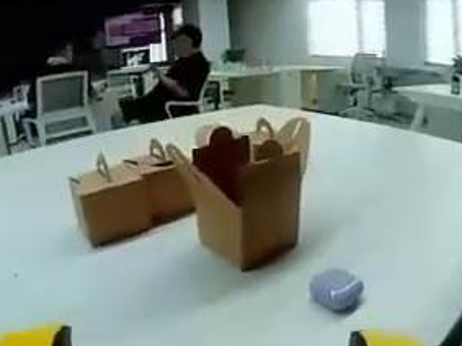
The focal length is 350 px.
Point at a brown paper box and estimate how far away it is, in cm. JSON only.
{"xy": [247, 188], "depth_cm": 36.1}
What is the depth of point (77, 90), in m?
2.59
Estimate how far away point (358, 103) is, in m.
4.50
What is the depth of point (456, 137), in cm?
270.8
